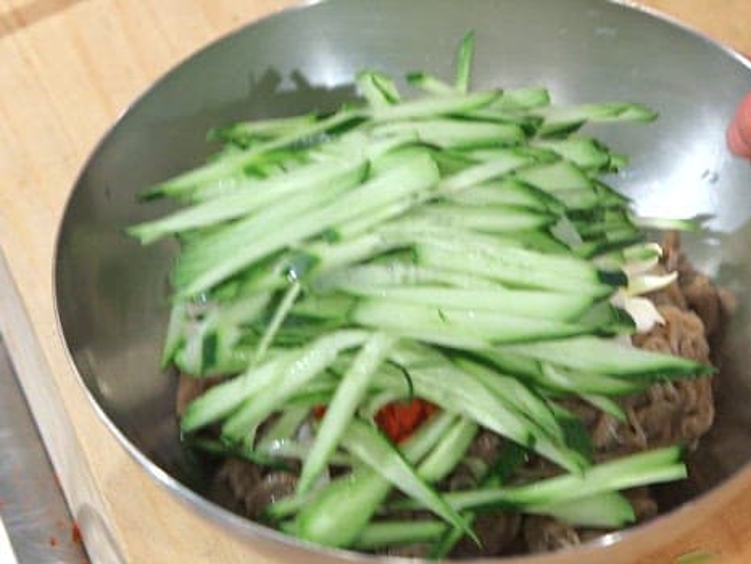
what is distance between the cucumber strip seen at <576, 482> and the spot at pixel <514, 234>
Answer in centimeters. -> 8.4 cm
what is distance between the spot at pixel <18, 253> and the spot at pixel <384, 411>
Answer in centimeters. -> 18.2 cm
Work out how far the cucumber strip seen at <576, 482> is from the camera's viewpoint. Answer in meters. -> 0.544 m
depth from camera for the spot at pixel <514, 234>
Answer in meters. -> 0.575 m
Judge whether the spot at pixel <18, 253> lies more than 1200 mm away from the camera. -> no
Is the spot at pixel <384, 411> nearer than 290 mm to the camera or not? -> no
